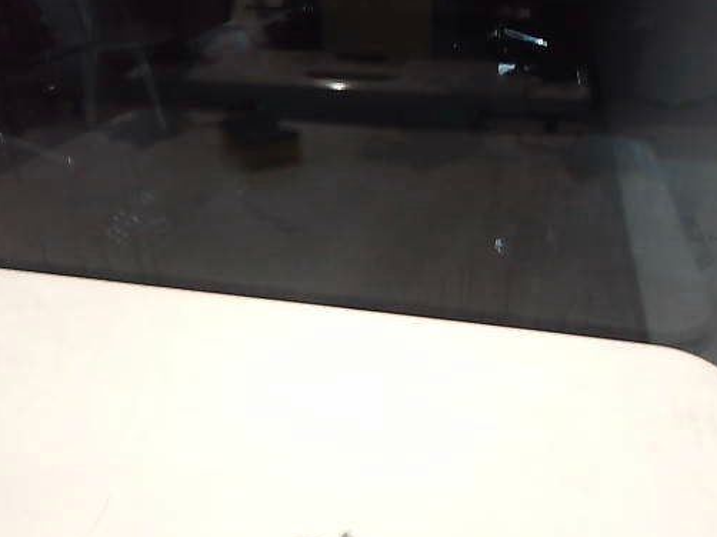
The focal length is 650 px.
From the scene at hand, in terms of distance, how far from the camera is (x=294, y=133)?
1.431 ft

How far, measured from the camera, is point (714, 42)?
14.09 inches

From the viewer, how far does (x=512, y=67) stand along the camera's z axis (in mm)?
385

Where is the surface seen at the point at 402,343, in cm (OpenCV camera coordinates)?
(3.0, 5.2, 44.7)

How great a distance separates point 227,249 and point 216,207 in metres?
0.034

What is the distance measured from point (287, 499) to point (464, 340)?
0.175 metres

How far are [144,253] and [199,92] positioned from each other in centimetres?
14.5

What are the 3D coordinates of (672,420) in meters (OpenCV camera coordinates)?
(0.185, 0.090, 0.373)

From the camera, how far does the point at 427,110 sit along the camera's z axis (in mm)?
409

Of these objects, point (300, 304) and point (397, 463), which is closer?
point (397, 463)

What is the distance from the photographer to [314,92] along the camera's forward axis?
41.9cm

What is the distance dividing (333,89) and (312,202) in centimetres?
8.1

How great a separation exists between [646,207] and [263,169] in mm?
255

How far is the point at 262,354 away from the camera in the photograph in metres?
0.440

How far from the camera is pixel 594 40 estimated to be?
36.9cm

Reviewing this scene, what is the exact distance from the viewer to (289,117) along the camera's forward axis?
0.431m

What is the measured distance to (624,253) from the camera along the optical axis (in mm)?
428

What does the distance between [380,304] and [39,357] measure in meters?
0.235

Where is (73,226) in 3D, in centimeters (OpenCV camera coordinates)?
(-22.0, -3.2, 51.9)
